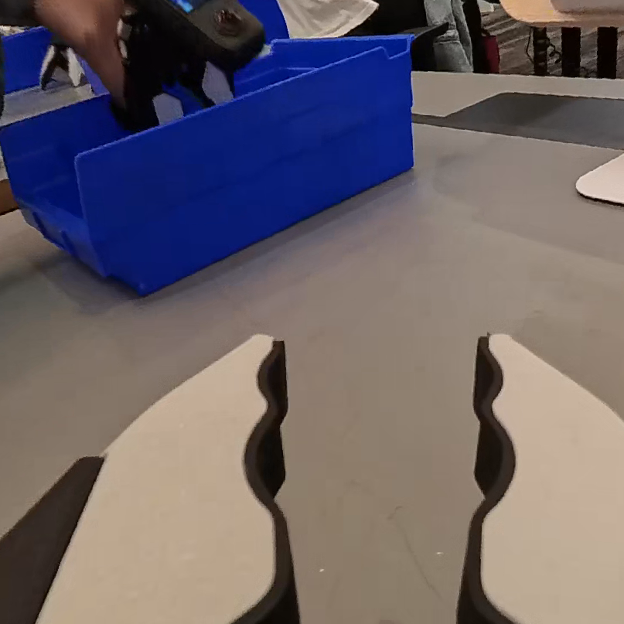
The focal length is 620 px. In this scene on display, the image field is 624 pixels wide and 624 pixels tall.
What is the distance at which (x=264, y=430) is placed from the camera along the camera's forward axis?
0.098m

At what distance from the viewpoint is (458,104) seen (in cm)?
72.3

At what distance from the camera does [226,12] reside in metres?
0.472

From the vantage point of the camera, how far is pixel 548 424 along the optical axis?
94 mm

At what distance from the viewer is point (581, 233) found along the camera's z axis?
38.3cm
